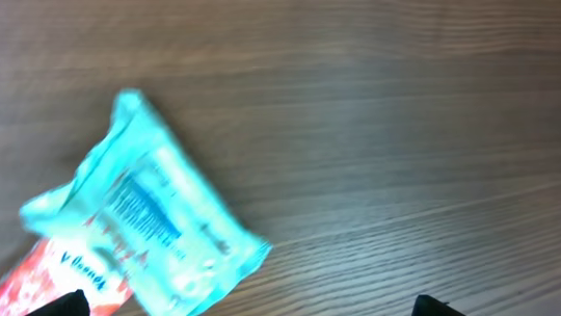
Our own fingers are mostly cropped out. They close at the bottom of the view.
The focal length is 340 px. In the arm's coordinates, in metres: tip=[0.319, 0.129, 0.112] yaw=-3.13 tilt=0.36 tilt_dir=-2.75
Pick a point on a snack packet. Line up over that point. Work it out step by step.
Snack packet: pixel (61, 268)
Going straight down, the gripper lands at: (189, 198)
Error right in the image ~ -0.066 m
Error up in the image ~ -0.029 m
Image right, in the arm's axes = (cos(yaw), sin(yaw)) = (cos(-3.13), sin(-3.13)) = (-1.000, -0.012)
Image up, in the arm's axes = (-sin(yaw), cos(yaw)) = (0.012, -1.000)
Move = error right * image right + error up * image up = -0.066 * (-1.000, -0.012) + (-0.029) * (0.012, -1.000) = (0.066, 0.030) m
Target = tip + move = (0.319, 0.129) + (0.066, 0.030) = (0.385, 0.159) m
Distance to move = sqrt(0.066**2 + 0.030**2) = 0.072 m
Lined up before moving (within 0.02 m)? 0.072 >= 0.02, so no
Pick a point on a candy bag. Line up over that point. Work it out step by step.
Candy bag: pixel (138, 206)
Going straight down, the gripper lands at: (189, 198)
Error right in the image ~ -0.027 m
Error up in the image ~ -0.001 m
Image right, in the arm's axes = (cos(yaw), sin(yaw)) = (cos(-3.13), sin(-3.13)) = (-1.000, -0.012)
Image up, in the arm's axes = (-sin(yaw), cos(yaw)) = (0.012, -1.000)
Move = error right * image right + error up * image up = -0.027 * (-1.000, -0.012) + (-0.001) * (0.012, -1.000) = (0.027, 0.001) m
Target = tip + move = (0.319, 0.129) + (0.027, 0.001) = (0.346, 0.130) m
Distance to move = sqrt(0.027**2 + 0.001**2) = 0.027 m
Lined up before moving (within 0.02 m)? 0.027 >= 0.02, so no
